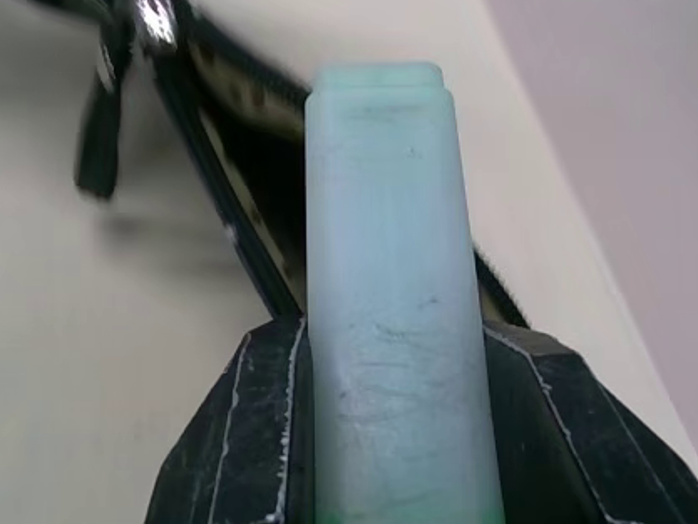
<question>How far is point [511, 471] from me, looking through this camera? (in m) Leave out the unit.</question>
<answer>0.077</answer>
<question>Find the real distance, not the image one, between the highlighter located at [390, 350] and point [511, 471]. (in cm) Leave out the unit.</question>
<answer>2.1</answer>
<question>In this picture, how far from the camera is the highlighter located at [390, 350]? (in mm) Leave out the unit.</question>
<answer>87</answer>
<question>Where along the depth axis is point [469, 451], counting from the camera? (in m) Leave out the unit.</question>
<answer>0.081</answer>
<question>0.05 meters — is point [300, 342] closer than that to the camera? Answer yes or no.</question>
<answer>No.</answer>
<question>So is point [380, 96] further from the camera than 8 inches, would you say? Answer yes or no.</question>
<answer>No.</answer>
